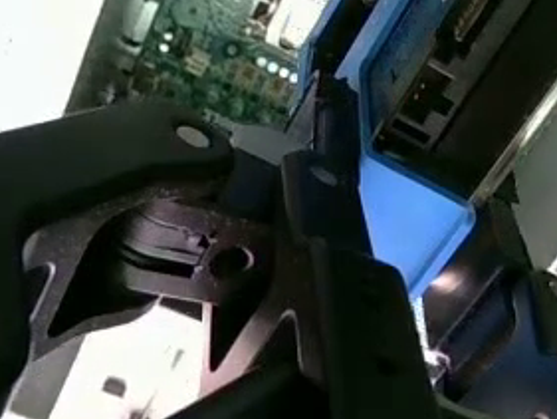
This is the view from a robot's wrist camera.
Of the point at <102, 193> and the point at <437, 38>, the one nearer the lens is the point at <102, 193>.
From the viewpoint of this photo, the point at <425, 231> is 13.1cm away.
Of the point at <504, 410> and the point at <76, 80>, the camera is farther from the point at <76, 80>.
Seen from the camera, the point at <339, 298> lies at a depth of 8.9cm.
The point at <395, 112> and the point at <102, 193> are 6.2cm apart.
